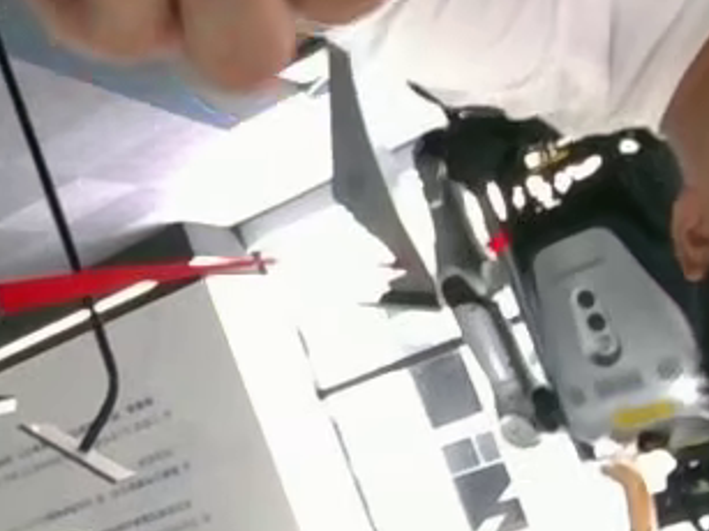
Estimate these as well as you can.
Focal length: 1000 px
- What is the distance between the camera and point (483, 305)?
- 1.99 metres.
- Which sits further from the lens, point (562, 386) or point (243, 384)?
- Point (243, 384).
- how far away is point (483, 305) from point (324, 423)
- 3.56 metres.
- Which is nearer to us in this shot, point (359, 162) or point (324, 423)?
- Point (359, 162).
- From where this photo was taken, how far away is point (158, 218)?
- 4.83 metres.
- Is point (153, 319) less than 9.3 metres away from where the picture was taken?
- Yes.
